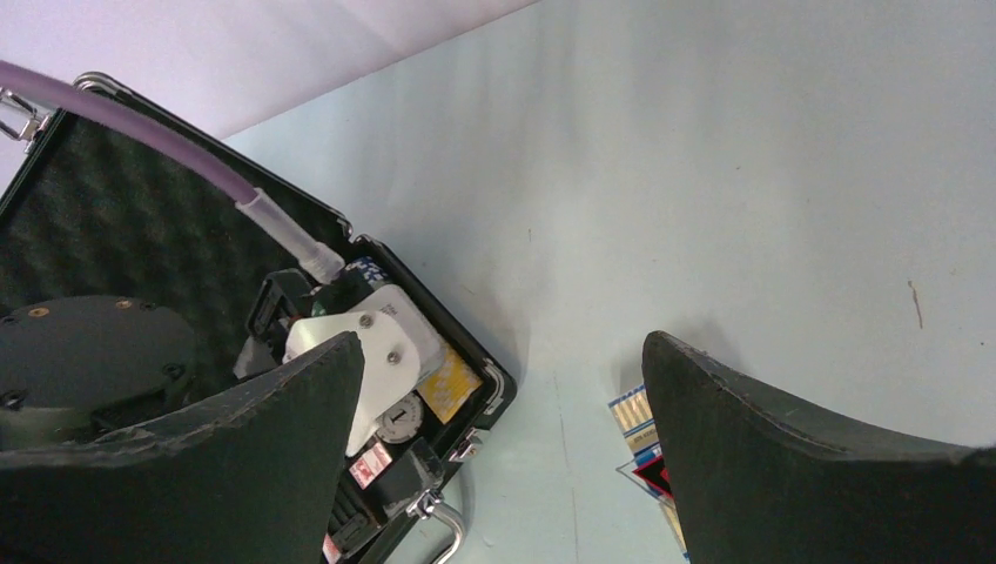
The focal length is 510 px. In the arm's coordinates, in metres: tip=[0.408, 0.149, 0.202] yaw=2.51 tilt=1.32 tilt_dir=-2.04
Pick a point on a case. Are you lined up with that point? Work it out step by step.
Case: pixel (119, 228)
Going straight down, the gripper lands at: (674, 415)
Gap right in the picture: about -0.327 m
Gap up in the picture: about 0.135 m
Picture right, in the arm's axes = (cos(yaw), sin(yaw)) = (cos(2.51), sin(2.51)) = (-0.807, 0.590)
Picture up, in the arm's axes = (-sin(yaw), cos(yaw)) = (-0.590, -0.807)
Move = gap right * picture right + gap up * picture up = -0.327 * (-0.807, 0.590) + 0.135 * (-0.590, -0.807) = (0.184, -0.302) m
Target = tip + move = (0.408, 0.149) + (0.184, -0.302) = (0.592, -0.153) m
Length of the move = sqrt(0.184^2 + (-0.302)^2) = 0.354 m
Lined up (within 0.02 m)? 0.354 >= 0.02, so no
